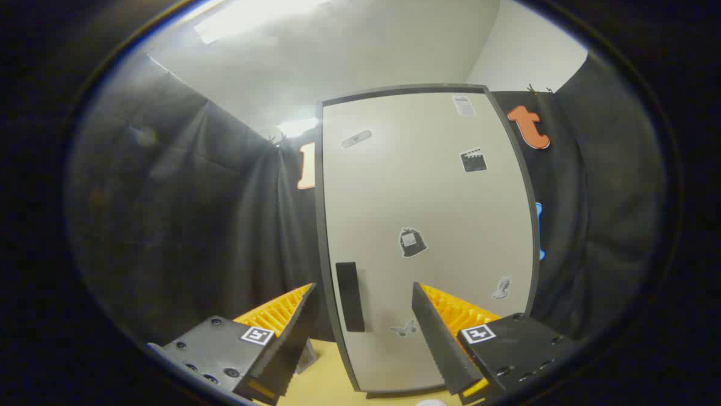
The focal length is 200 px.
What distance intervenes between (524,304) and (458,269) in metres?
0.160

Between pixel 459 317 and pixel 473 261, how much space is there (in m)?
0.194

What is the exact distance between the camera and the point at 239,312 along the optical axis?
58.2 centimetres

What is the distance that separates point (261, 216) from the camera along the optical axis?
88.2cm

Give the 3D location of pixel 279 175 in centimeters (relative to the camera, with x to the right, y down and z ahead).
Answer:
(-44.4, -17.6, 102.2)

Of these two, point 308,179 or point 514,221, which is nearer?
point 514,221

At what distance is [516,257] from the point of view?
224 millimetres

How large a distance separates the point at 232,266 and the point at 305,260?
0.339m

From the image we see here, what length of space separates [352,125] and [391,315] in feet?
1.204

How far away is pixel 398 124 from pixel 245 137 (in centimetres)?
84.9

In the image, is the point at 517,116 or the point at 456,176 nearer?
the point at 456,176

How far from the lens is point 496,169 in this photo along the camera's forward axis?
0.256 meters

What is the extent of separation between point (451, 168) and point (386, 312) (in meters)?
0.270

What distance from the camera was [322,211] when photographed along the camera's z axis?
0.312 metres

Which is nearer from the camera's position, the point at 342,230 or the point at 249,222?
the point at 342,230

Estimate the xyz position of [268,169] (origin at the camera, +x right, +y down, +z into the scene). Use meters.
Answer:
(-0.510, -0.214, 1.001)

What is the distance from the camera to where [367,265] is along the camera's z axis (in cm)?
27.8

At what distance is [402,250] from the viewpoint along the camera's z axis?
0.271 meters

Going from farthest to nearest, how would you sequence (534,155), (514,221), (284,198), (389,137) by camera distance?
(284,198)
(534,155)
(389,137)
(514,221)

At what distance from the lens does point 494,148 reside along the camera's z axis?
26.1 centimetres

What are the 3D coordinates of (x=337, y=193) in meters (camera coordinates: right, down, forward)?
(-0.036, -0.018, 0.311)

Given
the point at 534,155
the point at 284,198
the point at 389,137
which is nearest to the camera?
the point at 389,137

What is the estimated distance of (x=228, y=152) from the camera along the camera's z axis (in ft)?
2.338
